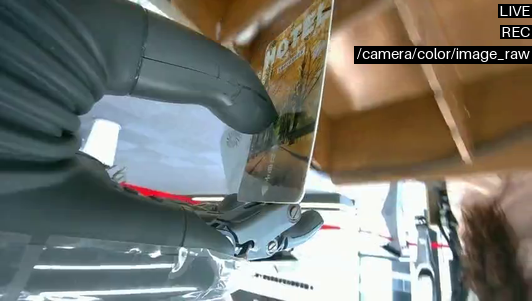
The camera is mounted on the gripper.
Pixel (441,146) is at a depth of 185 millimeters.
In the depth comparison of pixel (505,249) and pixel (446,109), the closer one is pixel (446,109).
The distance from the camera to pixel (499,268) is 658 millimeters.
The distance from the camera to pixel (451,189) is 784 millimeters.
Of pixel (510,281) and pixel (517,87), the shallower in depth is pixel (517,87).
